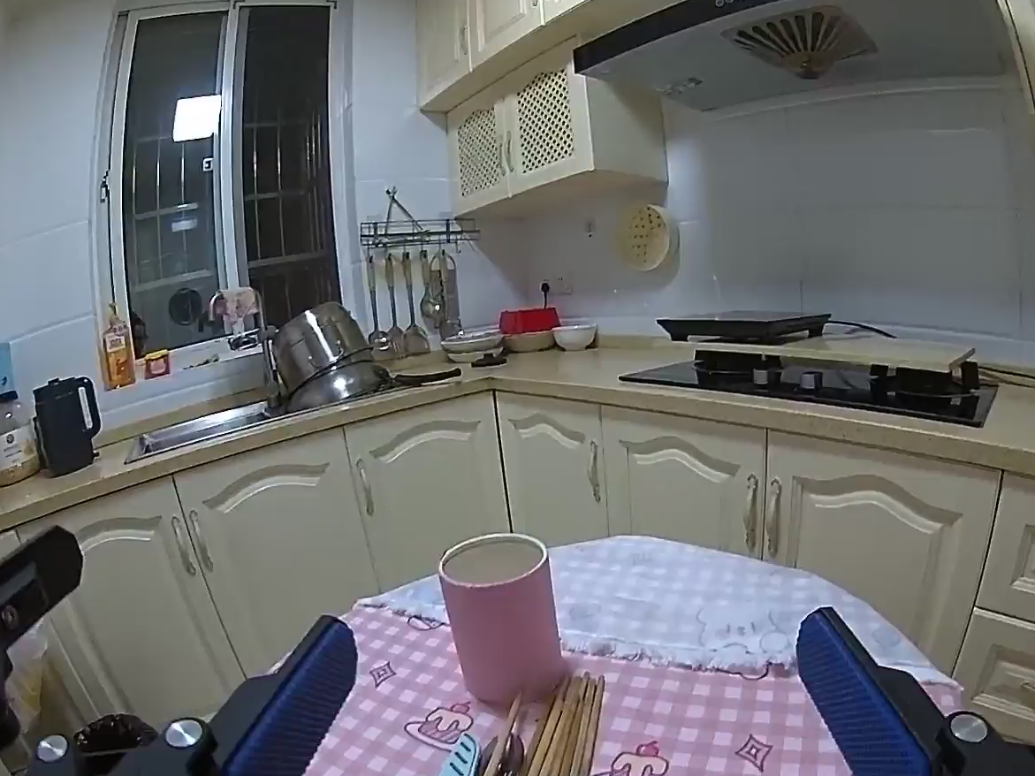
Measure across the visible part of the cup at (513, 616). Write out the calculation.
Real size ~ 7.6 cm
Endpoints: (451, 630), (554, 608)
Size in pixels = sqrt((554 - 451)**2 + (630 - 608)**2) = 105 px
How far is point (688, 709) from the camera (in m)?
0.36
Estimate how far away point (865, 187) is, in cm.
108.6
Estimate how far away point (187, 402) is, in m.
1.38
